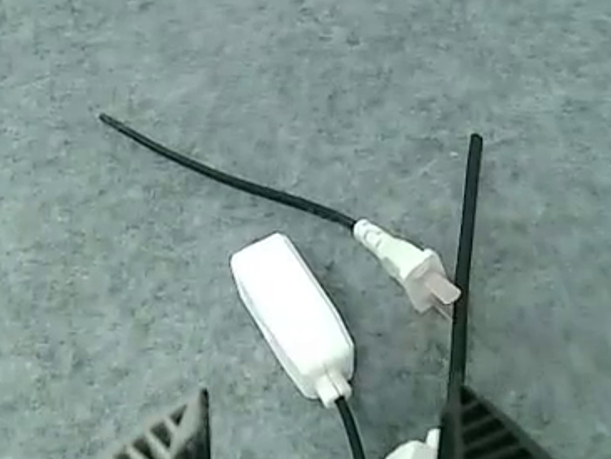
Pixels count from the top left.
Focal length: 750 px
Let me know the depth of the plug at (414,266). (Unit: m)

About 0.244 meters

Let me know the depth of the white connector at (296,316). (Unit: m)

About 0.234 meters

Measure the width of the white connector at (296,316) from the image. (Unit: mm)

About 25 millimeters

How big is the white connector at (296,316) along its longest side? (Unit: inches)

About 2.3 inches

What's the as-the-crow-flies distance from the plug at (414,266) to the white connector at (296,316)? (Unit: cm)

About 4.3 centimeters

